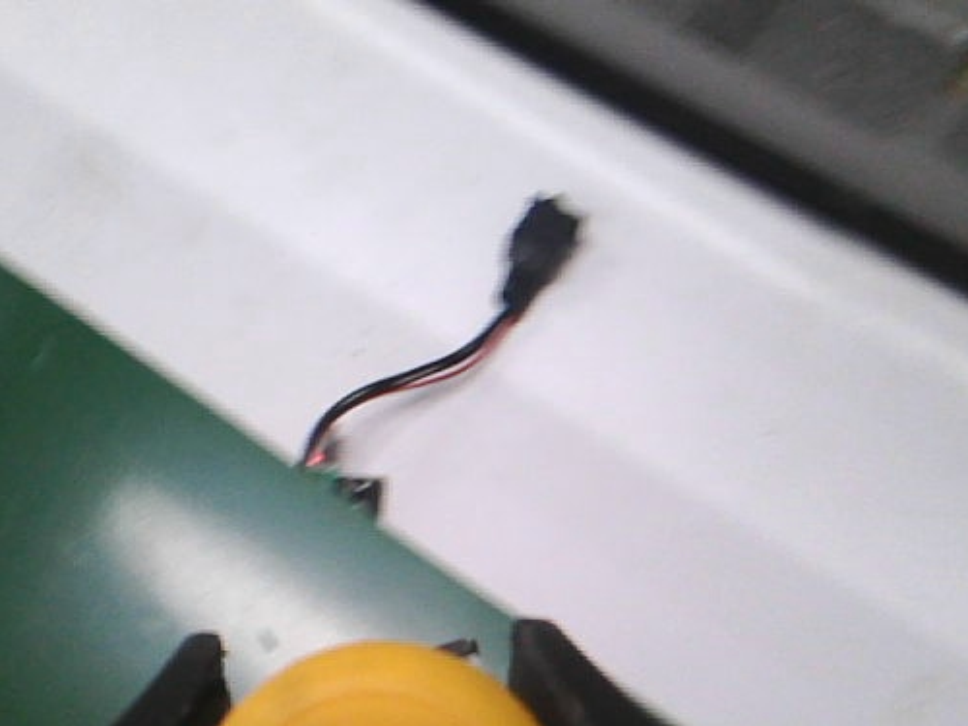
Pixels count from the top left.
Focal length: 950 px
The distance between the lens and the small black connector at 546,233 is 31.7 centimetres.
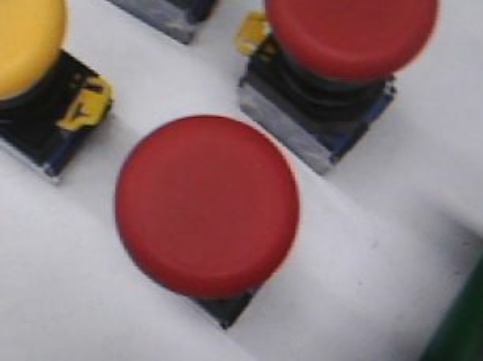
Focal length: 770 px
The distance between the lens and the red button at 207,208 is 15.8 centimetres.
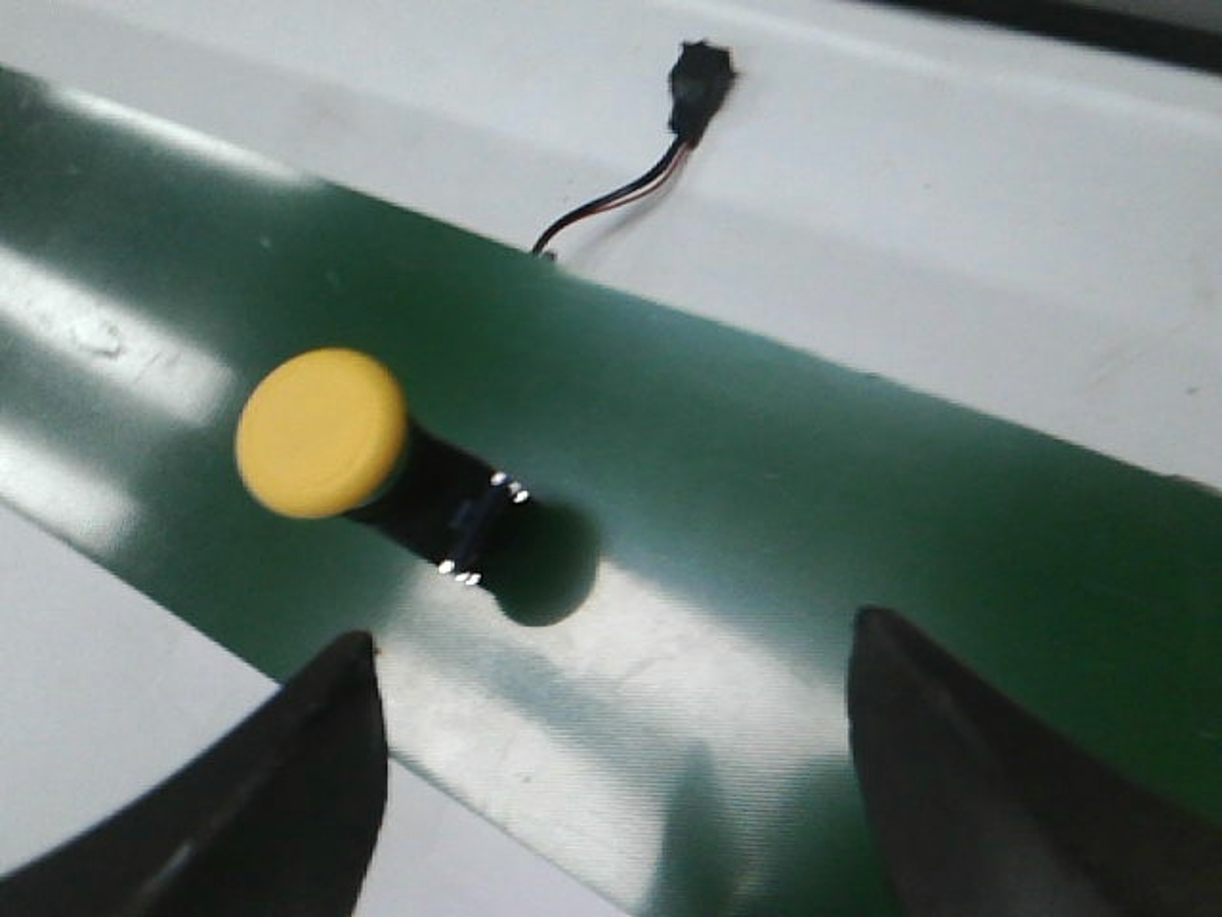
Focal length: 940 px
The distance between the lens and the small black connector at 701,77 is 36.0 centimetres.
